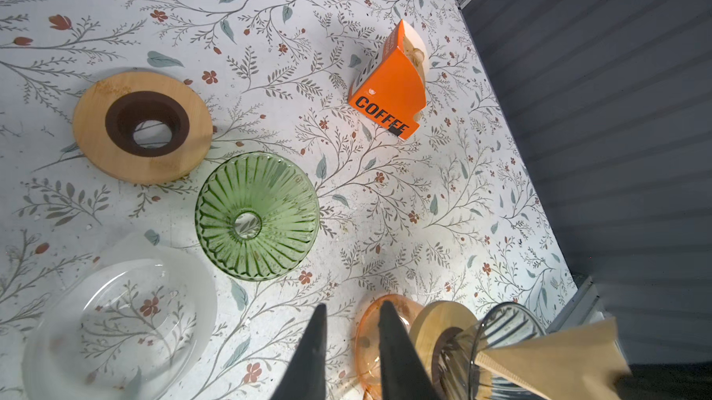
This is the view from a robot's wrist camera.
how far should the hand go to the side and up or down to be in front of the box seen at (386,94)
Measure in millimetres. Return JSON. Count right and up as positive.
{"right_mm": 49, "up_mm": 7}

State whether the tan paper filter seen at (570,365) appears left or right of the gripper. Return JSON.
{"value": "right"}

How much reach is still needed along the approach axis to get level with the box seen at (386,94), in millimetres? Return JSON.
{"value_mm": 302}

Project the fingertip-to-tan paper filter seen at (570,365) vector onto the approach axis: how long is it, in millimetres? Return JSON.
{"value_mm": 29}

